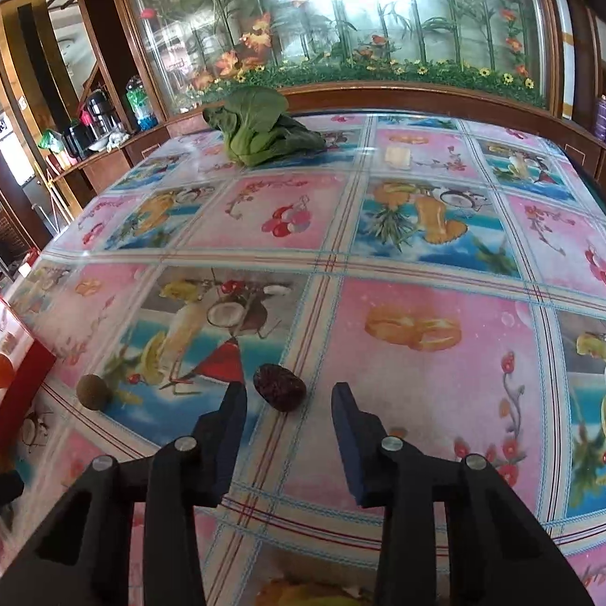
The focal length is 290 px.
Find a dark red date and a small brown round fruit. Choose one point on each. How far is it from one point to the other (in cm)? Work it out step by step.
Dark red date: at (278, 386), depth ~ 12.4 cm
Small brown round fruit: at (92, 392), depth ~ 14.0 cm
Difference in the image plane ~ 11.6 cm
Depth difference = 14.0 - 12.4 = 1.6 cm
Total distance = sqrt(difference in the image plane**2 + depth difference**2) = sqrt(11.6**2 + 1.6**2) = 11.7 cm
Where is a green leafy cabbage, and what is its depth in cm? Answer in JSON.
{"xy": [264, 127], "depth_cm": 27.6}
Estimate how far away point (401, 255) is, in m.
0.177
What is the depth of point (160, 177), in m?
0.386
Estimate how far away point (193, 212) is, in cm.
27.2
